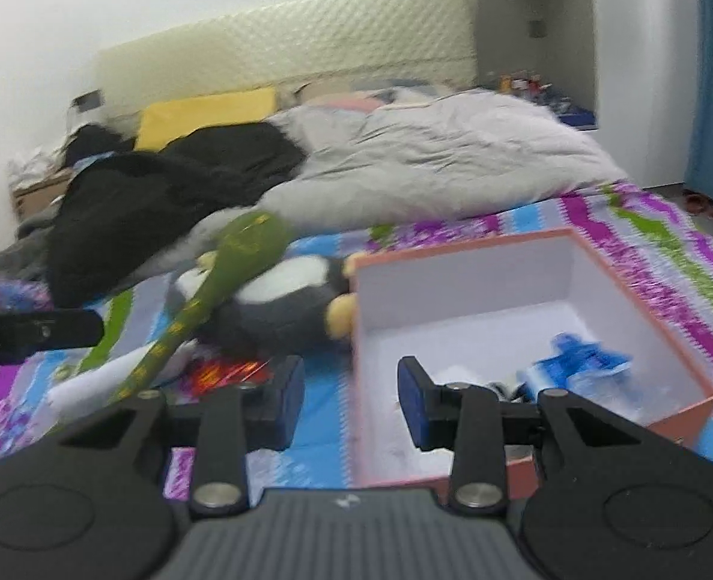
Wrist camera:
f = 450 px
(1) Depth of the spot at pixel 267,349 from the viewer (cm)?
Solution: Roughly 58 centimetres.
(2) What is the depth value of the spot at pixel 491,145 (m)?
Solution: 1.04 metres.
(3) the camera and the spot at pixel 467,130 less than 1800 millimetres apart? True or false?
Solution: True
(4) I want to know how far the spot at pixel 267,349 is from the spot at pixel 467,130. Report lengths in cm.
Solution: About 88 centimetres, straight-line.
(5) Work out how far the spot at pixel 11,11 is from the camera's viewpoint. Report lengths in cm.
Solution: Maybe 141 centimetres.
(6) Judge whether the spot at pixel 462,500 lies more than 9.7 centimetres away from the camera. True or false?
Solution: False
